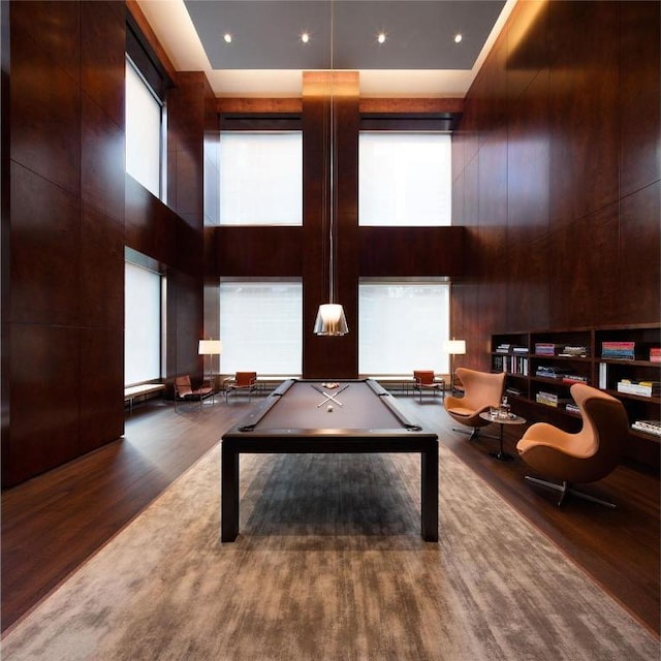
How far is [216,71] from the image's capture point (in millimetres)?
7387

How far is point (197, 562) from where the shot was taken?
2148mm

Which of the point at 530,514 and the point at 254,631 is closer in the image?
the point at 254,631

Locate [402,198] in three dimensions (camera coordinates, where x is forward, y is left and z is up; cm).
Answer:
(875, -182, 334)

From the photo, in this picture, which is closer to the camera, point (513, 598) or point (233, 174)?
point (513, 598)

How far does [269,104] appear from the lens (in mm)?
8195

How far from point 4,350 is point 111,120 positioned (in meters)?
3.30

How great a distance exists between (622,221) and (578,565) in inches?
137

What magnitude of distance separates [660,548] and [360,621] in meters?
2.14

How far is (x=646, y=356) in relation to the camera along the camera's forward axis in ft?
11.6

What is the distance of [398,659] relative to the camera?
1515 millimetres

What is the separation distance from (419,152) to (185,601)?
9664 mm

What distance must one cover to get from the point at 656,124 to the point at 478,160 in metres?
4.15

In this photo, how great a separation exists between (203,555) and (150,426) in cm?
378

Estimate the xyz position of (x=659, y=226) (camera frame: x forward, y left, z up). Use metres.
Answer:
(3.29, -3.15, 0.99)

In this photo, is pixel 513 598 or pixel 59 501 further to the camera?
pixel 59 501

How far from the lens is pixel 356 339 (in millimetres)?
7441

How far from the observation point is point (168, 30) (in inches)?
252

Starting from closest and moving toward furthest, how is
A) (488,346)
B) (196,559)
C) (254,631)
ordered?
1. (254,631)
2. (196,559)
3. (488,346)

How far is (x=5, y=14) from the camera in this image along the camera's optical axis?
3.15m

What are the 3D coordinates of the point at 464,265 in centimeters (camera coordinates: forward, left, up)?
(816, -317, 153)

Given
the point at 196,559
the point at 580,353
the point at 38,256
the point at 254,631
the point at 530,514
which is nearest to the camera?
the point at 254,631

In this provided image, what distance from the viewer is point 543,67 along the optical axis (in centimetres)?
502
